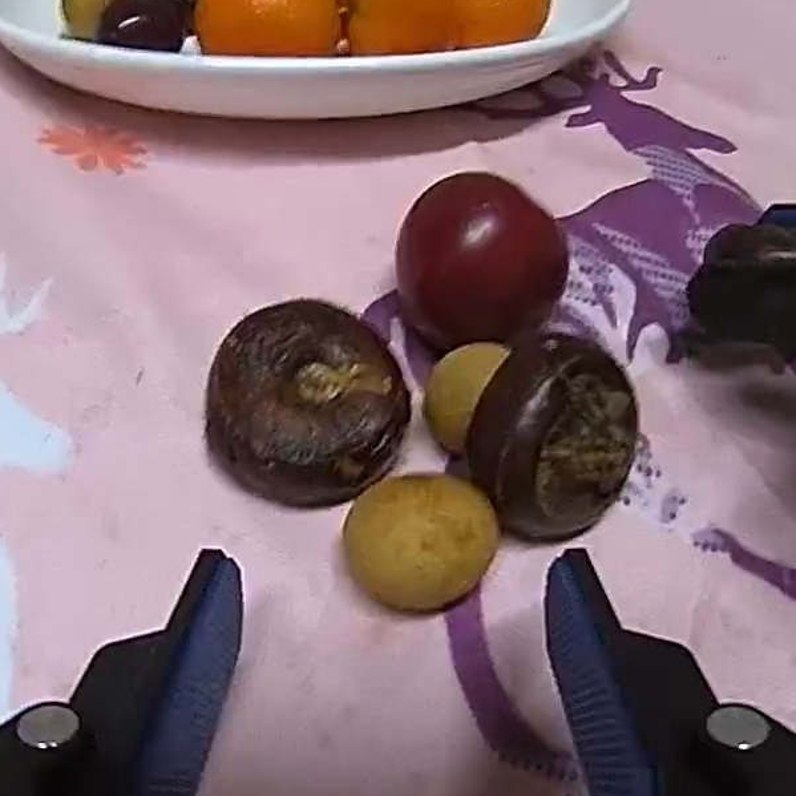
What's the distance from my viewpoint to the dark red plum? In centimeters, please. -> roughly 16 cm
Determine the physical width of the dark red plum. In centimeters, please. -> roughly 4 cm
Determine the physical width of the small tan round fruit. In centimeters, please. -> roughly 3 cm
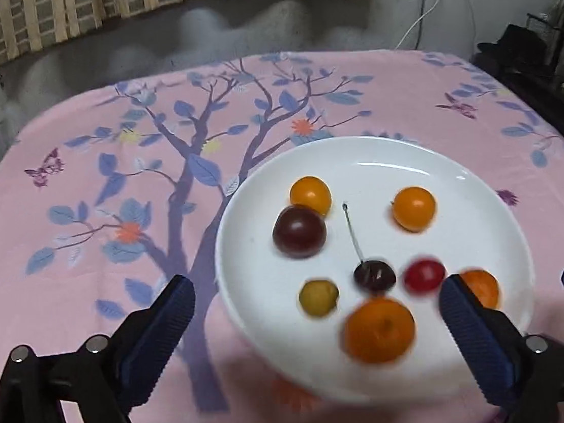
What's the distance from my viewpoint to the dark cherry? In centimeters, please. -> roughly 21 cm
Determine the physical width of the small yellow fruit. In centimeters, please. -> roughly 3 cm
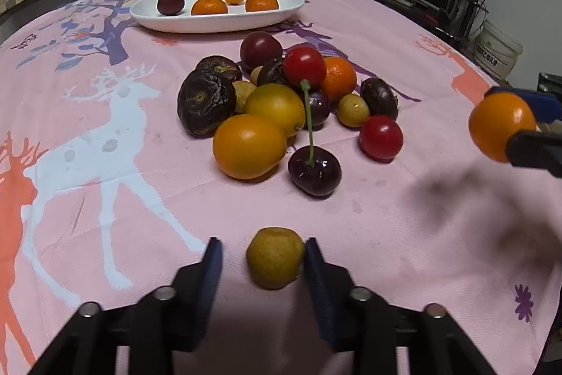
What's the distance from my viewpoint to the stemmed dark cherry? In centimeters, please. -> roughly 13 cm
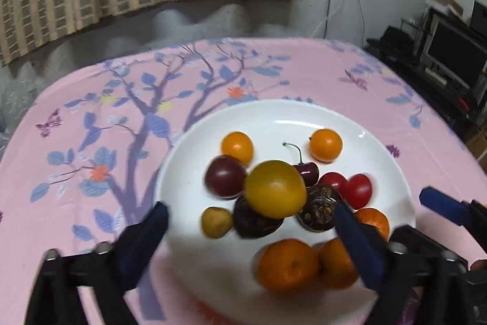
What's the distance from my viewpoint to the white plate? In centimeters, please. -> roughly 27 cm
